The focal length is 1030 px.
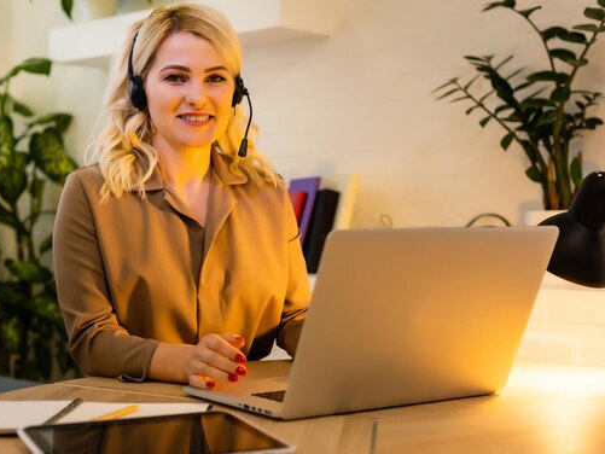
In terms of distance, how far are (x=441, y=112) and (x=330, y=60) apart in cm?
49

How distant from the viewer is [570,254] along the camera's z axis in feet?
5.42

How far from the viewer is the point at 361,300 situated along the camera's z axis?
1.33 m

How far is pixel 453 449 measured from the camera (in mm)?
1241

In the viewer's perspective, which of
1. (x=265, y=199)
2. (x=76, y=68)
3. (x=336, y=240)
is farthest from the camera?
(x=76, y=68)

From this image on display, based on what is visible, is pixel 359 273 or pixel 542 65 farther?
pixel 542 65

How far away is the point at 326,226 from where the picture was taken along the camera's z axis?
11.0 feet

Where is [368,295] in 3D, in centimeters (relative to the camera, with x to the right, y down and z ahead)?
(9, 9, 134)

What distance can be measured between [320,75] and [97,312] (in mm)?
1812

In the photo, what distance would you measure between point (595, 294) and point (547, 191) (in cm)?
34

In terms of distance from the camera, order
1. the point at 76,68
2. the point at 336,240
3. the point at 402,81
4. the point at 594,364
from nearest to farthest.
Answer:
the point at 336,240, the point at 594,364, the point at 402,81, the point at 76,68

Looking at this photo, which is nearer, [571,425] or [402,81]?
[571,425]

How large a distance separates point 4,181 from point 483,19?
7.01 ft

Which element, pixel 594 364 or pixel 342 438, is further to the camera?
pixel 594 364

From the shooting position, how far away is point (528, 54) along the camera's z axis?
119 inches

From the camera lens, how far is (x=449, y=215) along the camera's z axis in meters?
3.21

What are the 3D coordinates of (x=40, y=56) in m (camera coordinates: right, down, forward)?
(-1.15, -0.75, 4.53)

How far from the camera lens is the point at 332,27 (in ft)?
11.5

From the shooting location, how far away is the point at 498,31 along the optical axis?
3.09 metres

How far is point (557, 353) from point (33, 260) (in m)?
2.37

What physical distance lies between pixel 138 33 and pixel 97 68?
2.25m

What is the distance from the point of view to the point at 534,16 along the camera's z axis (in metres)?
3.01

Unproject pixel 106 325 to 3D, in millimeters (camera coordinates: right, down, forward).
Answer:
(-361, 182, 1908)
